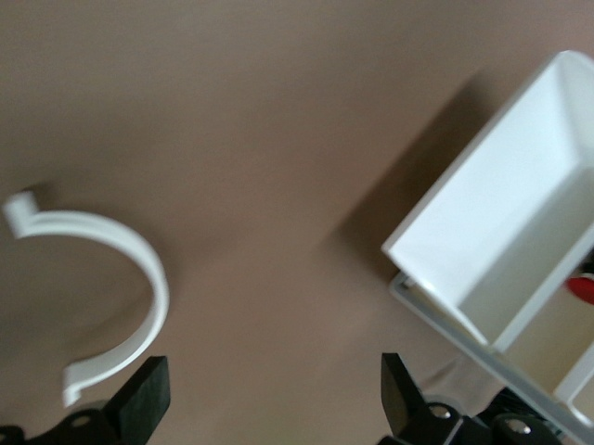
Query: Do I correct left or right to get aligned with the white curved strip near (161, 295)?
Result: left
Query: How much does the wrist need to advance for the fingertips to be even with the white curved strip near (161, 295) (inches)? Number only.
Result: 6
